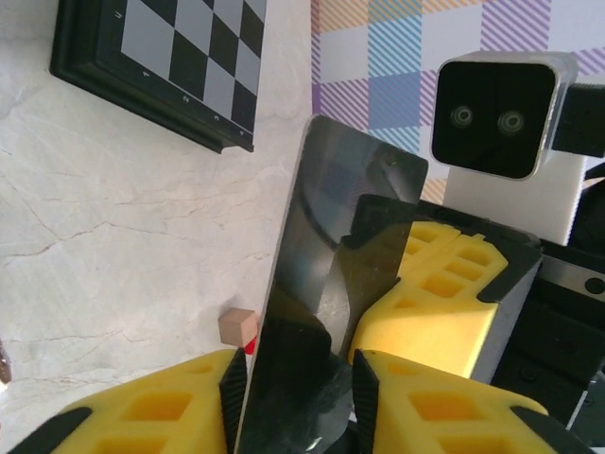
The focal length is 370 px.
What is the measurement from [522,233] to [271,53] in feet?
1.426

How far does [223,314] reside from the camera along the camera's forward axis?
1.352 feet

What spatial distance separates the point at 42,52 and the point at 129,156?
0.282 feet

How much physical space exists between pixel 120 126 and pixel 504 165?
26.0 centimetres

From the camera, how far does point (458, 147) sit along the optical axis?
0.488 feet

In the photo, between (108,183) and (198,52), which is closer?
(108,183)

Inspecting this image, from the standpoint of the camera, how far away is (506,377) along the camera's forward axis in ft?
0.469

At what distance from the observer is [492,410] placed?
0.200ft

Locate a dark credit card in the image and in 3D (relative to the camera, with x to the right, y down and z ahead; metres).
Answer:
(326, 218), at (0.006, -0.002, 0.077)

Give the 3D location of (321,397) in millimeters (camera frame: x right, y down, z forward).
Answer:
(6, 43, 95)

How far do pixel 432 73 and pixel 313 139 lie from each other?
62.4cm

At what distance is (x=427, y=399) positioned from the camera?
6.9cm

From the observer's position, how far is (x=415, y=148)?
0.629 m

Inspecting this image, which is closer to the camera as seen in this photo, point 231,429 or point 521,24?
point 231,429

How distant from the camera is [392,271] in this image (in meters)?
0.101

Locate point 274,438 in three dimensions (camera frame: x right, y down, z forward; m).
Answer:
(-0.005, 0.050, 0.088)

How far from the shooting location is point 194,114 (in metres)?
0.296
